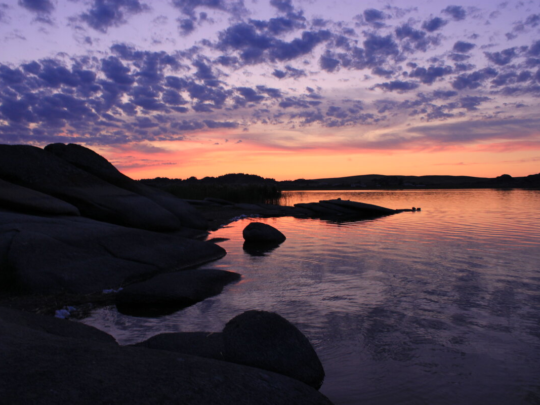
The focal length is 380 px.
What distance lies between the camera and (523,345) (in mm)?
5488

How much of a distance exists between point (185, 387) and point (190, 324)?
3276 mm

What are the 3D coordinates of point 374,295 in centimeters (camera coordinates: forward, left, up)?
(782, -213, -190)

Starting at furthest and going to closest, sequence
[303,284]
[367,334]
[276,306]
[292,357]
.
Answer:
[303,284] → [276,306] → [367,334] → [292,357]

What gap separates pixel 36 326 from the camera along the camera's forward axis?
4.51 metres

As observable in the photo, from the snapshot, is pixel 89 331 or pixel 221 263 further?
pixel 221 263

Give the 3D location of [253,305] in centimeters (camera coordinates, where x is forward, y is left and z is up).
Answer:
(725, 32, -197)

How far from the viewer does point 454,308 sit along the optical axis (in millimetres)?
7064

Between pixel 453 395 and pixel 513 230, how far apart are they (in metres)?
15.8

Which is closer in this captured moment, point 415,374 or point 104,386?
point 104,386

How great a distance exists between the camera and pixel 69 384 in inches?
113

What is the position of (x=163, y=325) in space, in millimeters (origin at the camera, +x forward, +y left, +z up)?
(6148, 1737, -2005)

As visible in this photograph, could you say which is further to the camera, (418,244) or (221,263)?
(418,244)

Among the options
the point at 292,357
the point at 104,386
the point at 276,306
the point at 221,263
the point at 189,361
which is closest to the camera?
the point at 104,386

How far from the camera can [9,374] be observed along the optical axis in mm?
2885

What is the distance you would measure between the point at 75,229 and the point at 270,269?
505 centimetres

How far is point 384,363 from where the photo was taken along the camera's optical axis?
4.97 metres

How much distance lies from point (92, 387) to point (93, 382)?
0.07 meters

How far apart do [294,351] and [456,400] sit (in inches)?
69.9

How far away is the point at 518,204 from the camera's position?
33.1 metres

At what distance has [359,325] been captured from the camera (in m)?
6.23

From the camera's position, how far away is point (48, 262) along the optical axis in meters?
7.53

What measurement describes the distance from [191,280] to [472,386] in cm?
527
